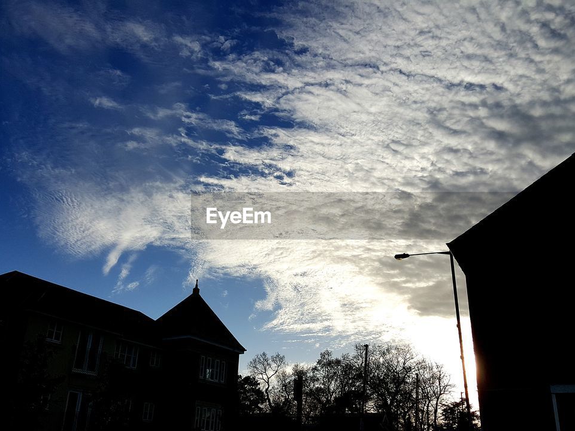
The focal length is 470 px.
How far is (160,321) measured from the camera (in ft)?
146

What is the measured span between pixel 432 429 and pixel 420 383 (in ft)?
25.4

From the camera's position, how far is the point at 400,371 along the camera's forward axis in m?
75.8

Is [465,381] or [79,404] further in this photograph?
[79,404]

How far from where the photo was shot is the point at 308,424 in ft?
251

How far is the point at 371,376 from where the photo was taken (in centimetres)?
7668

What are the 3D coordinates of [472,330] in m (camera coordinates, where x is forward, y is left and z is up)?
(16.34, -6.54, -4.08)

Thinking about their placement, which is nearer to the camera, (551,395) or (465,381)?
(551,395)

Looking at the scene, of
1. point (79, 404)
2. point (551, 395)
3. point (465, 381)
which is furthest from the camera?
point (79, 404)

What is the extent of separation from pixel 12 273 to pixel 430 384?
6580 centimetres

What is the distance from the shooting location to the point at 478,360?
15732 mm

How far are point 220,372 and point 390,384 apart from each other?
135ft

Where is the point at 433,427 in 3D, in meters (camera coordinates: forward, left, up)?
(68.36, -21.63, -31.25)

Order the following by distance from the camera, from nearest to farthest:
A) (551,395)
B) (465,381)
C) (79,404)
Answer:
(551,395)
(465,381)
(79,404)

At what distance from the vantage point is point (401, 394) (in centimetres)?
7401

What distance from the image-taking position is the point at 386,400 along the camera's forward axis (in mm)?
73974

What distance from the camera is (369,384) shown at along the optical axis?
248 ft

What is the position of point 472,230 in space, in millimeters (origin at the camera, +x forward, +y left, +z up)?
(16988, -6823, -568)

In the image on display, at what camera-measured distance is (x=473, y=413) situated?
2124 inches

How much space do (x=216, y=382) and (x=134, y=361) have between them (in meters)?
8.40

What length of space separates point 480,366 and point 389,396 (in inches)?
2519

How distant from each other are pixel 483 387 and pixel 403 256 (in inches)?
324
